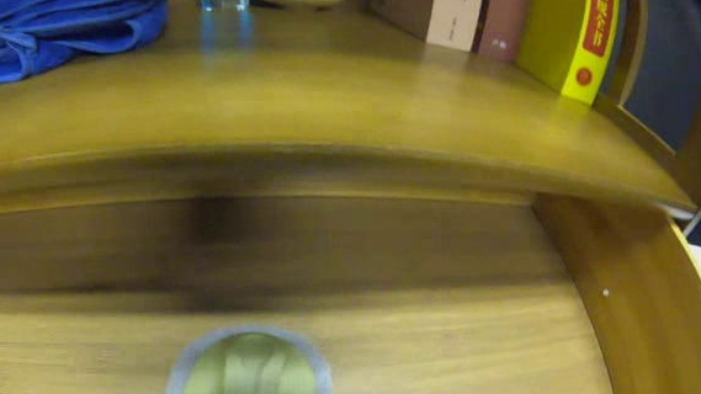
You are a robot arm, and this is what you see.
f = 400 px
| the worktop located at (288, 118) to the folded blue towel located at (42, 20) dist (centimetres) | 15.4 |
| real distance the point at (36, 309) to the point at (250, 129) (centimetres) | 18.1 |
| Euclidean distance the point at (343, 201) to the point at (221, 228) (centimetres) | 9.2 |
| range to the point at (175, 158) (centimetres) | 11.6 |
| real distance the point at (175, 158) to the point at (323, 170) (centimetres) | 4.7 |
| the folded blue towel located at (42, 20) distance from lens (centimetres) | 14.9 |
